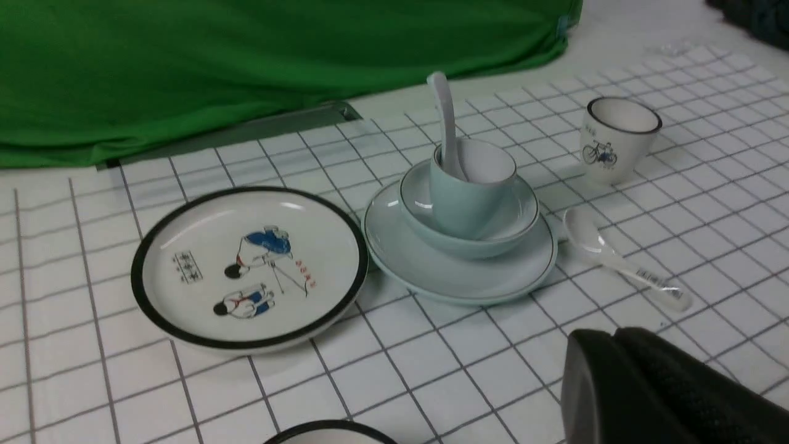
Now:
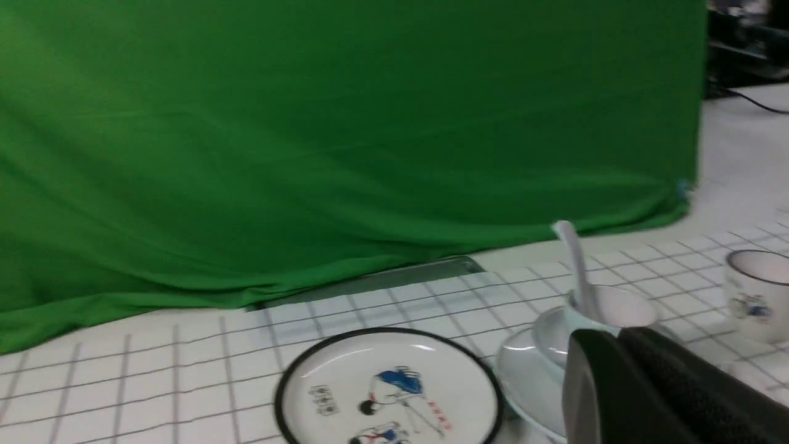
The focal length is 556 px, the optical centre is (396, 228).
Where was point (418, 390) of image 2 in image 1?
[286, 249]
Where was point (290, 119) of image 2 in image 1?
out of view
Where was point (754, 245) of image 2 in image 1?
[617, 88]
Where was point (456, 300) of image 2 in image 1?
[330, 152]
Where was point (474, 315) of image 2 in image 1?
[347, 167]
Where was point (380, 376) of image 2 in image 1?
[247, 238]
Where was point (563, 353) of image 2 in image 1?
[427, 208]
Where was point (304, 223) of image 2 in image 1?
[155, 69]
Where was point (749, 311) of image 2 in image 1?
[599, 157]
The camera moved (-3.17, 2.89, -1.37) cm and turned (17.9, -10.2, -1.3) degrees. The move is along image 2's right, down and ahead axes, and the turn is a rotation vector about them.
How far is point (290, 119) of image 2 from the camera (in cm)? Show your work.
Match in image 1: out of view, so can't triangulate
Depth ≈ 61.7 cm
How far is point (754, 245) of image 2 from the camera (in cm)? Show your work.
Match in image 1: (617, 88)
Lens distortion: small
Corrected for the turn = (617, 88) rotated by (-17.9, 10.2, 1.3) degrees = (735, 267)
Disparity in y = 267 − 245 = 22 px
Pixels from centre = 267 − 228 = 39 px
Depth = (focal length × move down − pixels from centre × move ahead) ÷ disparity = (556 × 2.89 − 39 × (-1.37)) ÷ 22 = (1606.84 − (-53.43)) ÷ 22 = 1660.27 ÷ 22 = 75.5 cm
